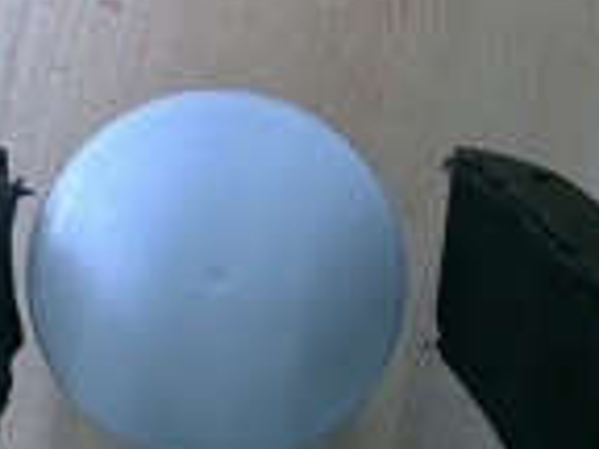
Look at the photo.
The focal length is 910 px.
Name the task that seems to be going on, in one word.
Grasping
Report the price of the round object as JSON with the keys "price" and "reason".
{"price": null, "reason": "The price can't be told from the photo."}
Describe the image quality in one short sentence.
The image is blurry and low in resolution.
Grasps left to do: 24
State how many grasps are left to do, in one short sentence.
There are 24 grasps left to do.
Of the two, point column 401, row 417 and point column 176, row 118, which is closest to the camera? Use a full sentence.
For point column 401, row 417 versus point column 176, row 118, closer to the camera is point column 176, row 118.
